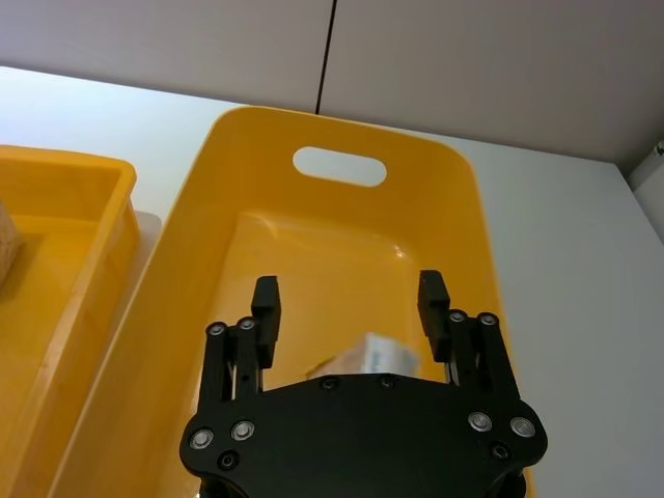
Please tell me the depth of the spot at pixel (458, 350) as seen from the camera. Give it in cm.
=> 14.4
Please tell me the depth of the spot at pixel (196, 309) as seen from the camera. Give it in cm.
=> 29.6
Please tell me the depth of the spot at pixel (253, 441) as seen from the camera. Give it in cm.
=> 10.7
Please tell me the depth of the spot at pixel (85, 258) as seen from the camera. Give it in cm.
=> 25.5
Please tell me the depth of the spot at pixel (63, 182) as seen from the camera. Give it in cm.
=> 30.9
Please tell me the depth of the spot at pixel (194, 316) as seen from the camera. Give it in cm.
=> 29.5
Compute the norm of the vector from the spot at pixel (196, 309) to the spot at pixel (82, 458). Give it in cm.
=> 13.4
